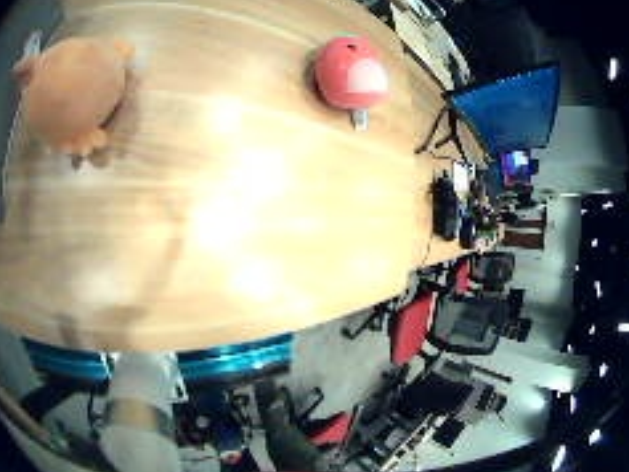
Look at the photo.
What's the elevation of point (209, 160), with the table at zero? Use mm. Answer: 0 millimeters
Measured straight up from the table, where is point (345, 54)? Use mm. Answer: 75 millimeters
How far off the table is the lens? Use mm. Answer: 245 millimeters
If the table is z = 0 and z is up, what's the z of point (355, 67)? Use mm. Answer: 80 millimeters
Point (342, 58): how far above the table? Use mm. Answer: 71 millimeters
